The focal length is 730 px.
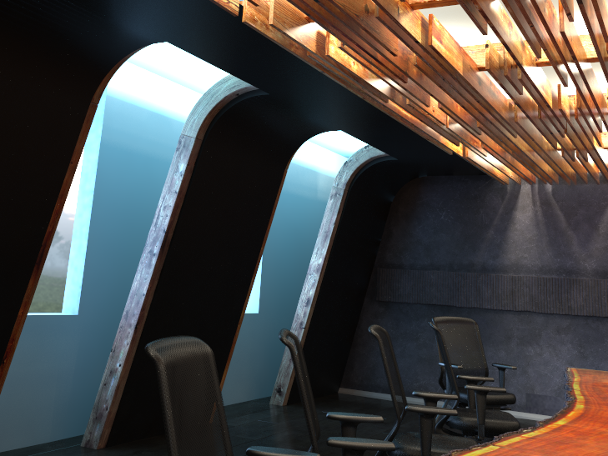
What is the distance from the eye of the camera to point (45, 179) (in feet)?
16.7

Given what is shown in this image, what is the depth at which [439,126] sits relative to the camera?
6.66 meters

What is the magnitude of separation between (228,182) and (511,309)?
473 cm

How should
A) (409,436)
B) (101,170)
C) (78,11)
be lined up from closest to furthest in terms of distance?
(78,11)
(409,436)
(101,170)

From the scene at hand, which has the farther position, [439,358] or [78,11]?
[439,358]

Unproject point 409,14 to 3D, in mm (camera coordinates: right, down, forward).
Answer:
(630, -1246, 4187)

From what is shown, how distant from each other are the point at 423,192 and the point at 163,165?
4.22 m

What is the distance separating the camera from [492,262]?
33.3 ft

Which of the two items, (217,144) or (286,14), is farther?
(217,144)

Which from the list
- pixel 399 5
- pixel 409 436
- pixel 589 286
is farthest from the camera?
pixel 589 286

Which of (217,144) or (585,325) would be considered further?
(585,325)

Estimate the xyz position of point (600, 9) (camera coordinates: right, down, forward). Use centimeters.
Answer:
(153, -111, 367)

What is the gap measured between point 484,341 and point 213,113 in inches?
214

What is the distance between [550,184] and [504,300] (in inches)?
64.5

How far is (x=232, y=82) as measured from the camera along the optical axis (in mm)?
6340

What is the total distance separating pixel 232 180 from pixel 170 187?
766 millimetres

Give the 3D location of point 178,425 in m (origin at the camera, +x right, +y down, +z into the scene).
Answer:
(-0.42, 0.65, 2.64)

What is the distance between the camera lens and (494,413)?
6.12 metres

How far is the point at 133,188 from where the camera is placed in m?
7.54

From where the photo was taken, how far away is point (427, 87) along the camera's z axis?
541 cm

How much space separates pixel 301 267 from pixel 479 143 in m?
4.03

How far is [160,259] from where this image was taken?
258 inches

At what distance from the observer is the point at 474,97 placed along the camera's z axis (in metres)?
5.59
